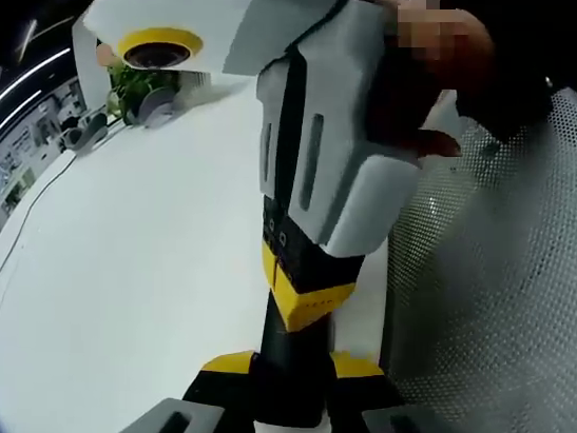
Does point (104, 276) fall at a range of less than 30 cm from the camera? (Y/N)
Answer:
Y.
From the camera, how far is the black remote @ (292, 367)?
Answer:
9.1 cm.
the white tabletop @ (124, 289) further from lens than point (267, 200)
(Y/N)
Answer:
Y.
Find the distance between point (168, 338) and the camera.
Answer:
12.3 cm.
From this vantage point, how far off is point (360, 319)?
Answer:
13.0 cm.
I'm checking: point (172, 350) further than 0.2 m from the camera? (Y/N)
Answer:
N.
